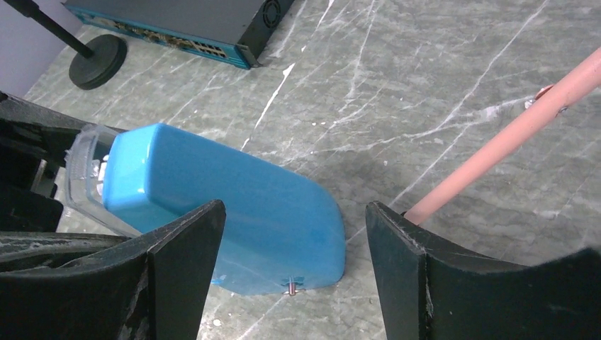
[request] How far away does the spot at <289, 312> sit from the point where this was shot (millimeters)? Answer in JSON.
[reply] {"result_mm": 278}
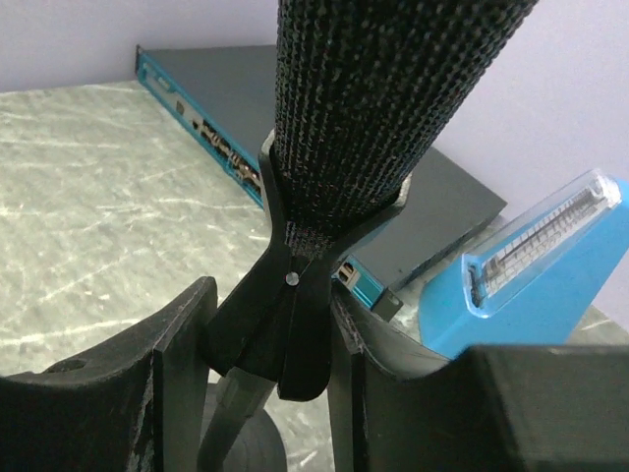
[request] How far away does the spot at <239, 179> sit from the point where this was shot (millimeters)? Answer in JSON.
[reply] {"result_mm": 485}
